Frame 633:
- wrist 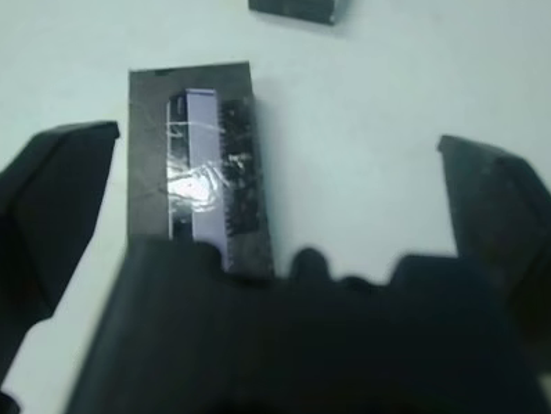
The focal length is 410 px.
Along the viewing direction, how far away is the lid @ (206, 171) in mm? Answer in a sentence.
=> Its depth is about 165 millimetres.
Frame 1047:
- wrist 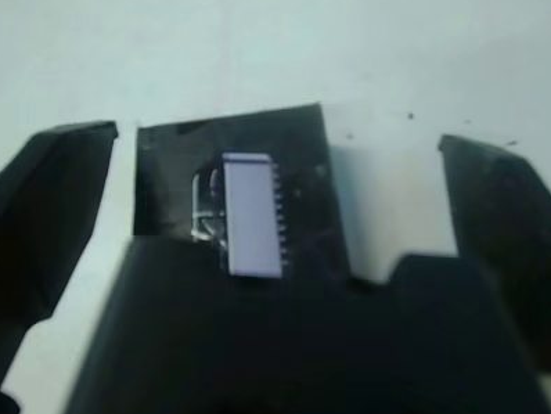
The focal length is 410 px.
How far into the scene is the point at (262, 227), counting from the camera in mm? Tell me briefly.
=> 104 millimetres or so.
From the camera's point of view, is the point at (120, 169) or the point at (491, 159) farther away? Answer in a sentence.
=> The point at (120, 169) sits farther back.
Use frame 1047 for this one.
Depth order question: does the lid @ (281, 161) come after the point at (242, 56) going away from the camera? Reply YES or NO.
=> NO
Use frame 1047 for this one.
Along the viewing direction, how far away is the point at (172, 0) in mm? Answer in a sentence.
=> The camera is 161 millimetres from the point at (172, 0).
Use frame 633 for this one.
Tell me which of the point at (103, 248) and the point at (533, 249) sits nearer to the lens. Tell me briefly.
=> Going with the point at (533, 249).
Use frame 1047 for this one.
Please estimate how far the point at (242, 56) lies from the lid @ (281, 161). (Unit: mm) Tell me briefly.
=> Just about 60 millimetres.
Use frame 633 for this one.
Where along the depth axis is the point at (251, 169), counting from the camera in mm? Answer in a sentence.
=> It's roughly 165 millimetres from the lens.
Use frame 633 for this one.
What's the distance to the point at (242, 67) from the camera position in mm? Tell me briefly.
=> Estimated at 178 millimetres.
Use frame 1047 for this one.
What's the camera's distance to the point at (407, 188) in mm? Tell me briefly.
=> Maybe 125 millimetres.
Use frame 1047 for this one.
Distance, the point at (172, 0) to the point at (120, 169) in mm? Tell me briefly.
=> Best guess: 75 millimetres.
